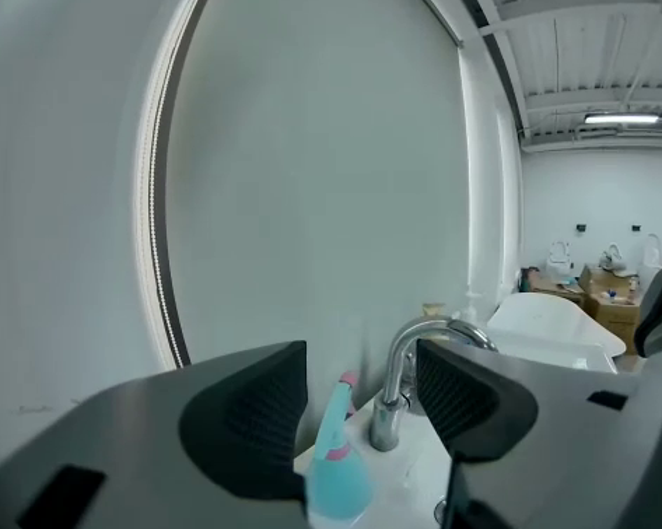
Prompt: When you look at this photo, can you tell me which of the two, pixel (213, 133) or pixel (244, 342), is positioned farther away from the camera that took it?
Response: pixel (244, 342)

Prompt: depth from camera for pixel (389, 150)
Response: about 0.552 metres

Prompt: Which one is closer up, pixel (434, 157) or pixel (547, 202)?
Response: pixel (434, 157)

